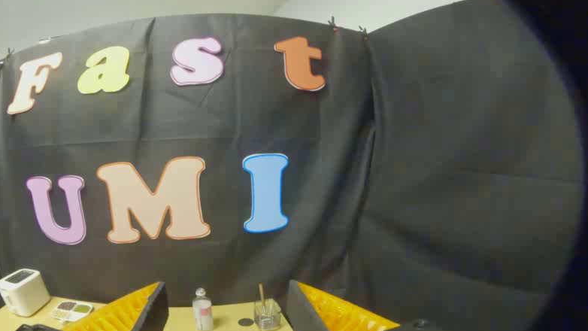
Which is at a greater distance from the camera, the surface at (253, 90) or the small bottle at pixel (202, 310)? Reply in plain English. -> The surface at (253, 90).
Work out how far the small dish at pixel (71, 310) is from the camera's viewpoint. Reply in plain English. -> Depth: 0.45 meters.
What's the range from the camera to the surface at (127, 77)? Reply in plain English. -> It's about 0.67 meters away.
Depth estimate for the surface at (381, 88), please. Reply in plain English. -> Looks like 1.00 meters.
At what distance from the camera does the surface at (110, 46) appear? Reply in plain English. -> Estimated at 0.63 meters.
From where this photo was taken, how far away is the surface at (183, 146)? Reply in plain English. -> About 0.74 meters from the camera.
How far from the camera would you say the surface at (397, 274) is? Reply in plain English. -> About 0.76 meters.
